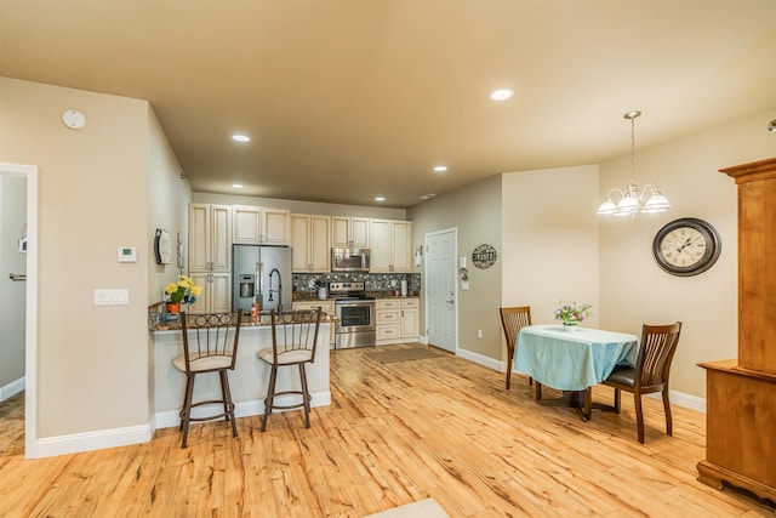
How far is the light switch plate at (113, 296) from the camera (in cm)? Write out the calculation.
Edges: (94, 297), (129, 297)
Real size ≈ 26.7 cm
Size in the image = 129 - 94 = 35 px
Focal length ≈ 370 px
Distance = focal length × real size / size in the image = 370 × 26.7 / 35 = 282.3 cm
